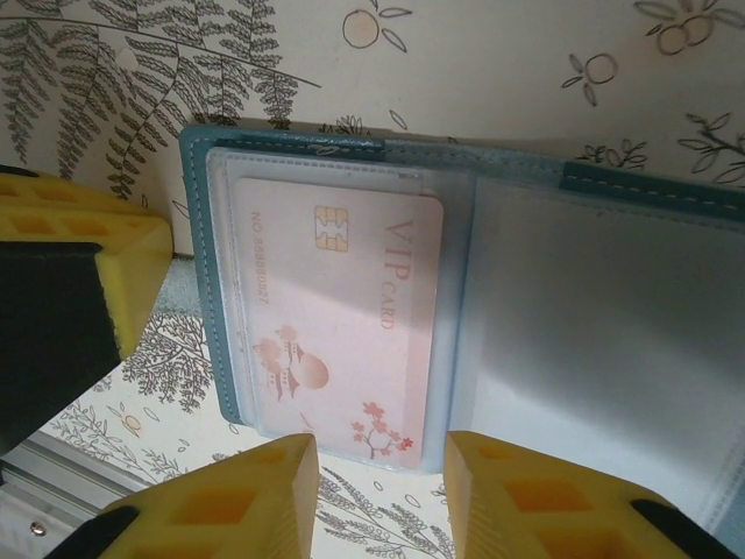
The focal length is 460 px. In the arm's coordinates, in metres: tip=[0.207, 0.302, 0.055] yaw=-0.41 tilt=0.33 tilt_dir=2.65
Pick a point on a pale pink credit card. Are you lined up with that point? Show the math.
Pale pink credit card: pixel (338, 315)
Going straight down, the gripper lands at: (419, 363)
Gap right in the picture ≈ -0.023 m
Gap up in the picture ≈ 0.012 m
Picture right, in the arm's axes = (cos(yaw), sin(yaw)) = (cos(-0.41), sin(-0.41)) = (0.917, -0.399)
Picture up, in the arm's axes = (-sin(yaw), cos(yaw)) = (0.399, 0.917)
Move = gap right × picture right + gap up × picture up = -0.023 × (0.917, -0.399) + 0.012 × (0.399, 0.917) = (-0.016, 0.020) m
Target = tip + move = (0.207, 0.302) + (-0.016, 0.020) = (0.191, 0.322) m
Length of the move = √((-0.016)² + 0.020²) = 0.026 m
Lined up (within 0.02 m)? 0.026 ≥ 0.02, so no
